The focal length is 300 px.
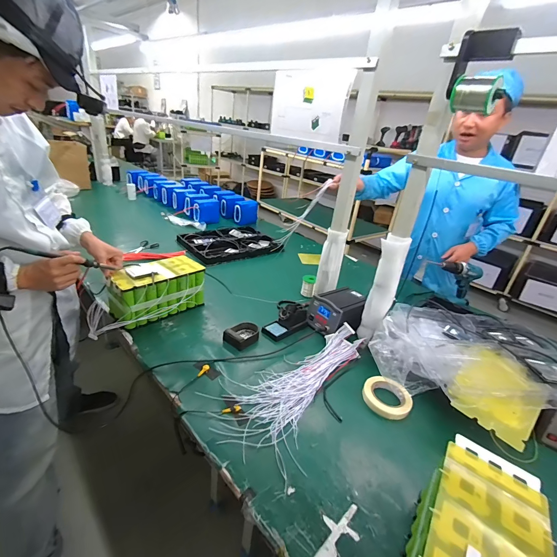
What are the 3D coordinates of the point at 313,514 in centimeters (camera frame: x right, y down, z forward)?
(5.9, 39.6, 50.5)

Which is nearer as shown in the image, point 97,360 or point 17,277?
point 17,277

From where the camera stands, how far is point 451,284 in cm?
130.4

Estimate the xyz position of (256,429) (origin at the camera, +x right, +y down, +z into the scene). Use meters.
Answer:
(-0.045, 0.313, 0.624)

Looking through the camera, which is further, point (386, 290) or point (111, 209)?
point (111, 209)

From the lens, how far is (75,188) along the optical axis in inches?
75.07

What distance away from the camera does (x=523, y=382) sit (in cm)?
73.6

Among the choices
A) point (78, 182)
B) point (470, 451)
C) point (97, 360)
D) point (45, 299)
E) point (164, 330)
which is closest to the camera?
point (470, 451)

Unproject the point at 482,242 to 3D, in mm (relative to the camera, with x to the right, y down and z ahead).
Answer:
(836, -149, 1232)

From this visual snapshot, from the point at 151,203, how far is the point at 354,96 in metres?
1.569

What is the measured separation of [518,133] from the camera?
2178mm

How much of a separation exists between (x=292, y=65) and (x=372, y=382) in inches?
37.14

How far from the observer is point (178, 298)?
0.954m

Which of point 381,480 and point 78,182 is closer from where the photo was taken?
point 381,480

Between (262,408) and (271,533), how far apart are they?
0.223 metres

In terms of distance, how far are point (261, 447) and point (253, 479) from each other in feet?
0.196

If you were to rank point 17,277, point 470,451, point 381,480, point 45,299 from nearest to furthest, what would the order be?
point 470,451, point 381,480, point 17,277, point 45,299

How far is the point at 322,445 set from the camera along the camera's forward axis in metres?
0.618

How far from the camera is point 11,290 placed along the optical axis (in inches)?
26.13

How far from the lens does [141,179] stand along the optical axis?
2091 mm

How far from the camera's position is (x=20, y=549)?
0.800m

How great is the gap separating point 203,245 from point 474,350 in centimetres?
114.6

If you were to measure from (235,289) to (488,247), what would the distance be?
1.032 meters
